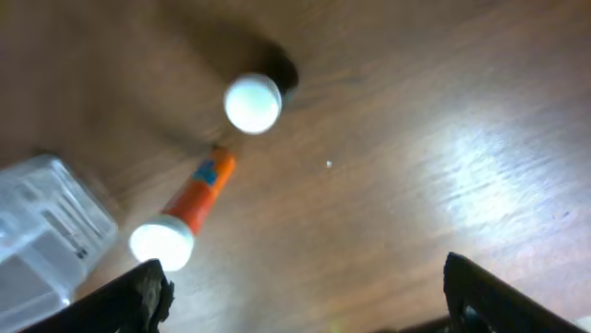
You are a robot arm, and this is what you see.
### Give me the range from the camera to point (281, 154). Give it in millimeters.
294 millimeters

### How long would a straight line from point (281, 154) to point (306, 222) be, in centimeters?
8.3 centimeters

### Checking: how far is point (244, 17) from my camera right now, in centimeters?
24.7 centimeters

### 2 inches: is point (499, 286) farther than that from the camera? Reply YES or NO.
YES

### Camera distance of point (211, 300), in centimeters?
38.1 centimeters

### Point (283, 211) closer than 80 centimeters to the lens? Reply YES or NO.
YES

